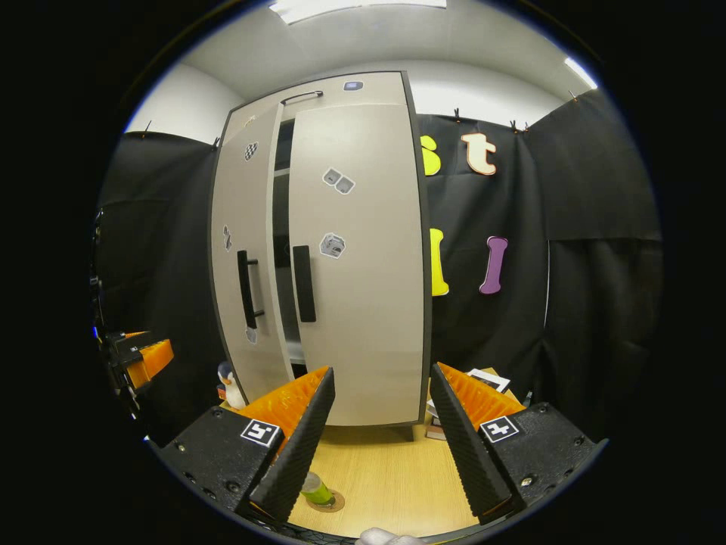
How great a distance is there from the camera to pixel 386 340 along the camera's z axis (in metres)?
0.395

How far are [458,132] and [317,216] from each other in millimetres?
904

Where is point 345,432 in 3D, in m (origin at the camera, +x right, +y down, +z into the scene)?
(-0.061, 0.519, 0.499)

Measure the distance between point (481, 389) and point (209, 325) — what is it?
3.079 ft

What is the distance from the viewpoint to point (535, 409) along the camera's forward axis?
5.7cm

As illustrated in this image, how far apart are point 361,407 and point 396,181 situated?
519 millimetres

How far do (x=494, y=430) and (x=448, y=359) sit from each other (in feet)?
3.320

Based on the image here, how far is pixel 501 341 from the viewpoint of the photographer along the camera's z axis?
0.889m

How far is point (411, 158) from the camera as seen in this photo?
359mm

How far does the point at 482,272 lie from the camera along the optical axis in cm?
86.5

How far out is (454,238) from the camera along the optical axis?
0.855m

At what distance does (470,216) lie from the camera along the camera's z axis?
0.836m

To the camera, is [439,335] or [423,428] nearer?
[423,428]

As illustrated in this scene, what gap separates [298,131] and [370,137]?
15.2 cm

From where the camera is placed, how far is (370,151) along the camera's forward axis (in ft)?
1.173

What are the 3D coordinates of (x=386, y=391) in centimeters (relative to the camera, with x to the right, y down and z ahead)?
(4.5, 27.5, 40.9)

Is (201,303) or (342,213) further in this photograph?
(201,303)

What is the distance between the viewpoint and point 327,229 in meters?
0.378

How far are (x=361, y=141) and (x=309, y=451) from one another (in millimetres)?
470

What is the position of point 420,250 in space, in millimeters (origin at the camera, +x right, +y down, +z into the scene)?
(97, -42, 379)
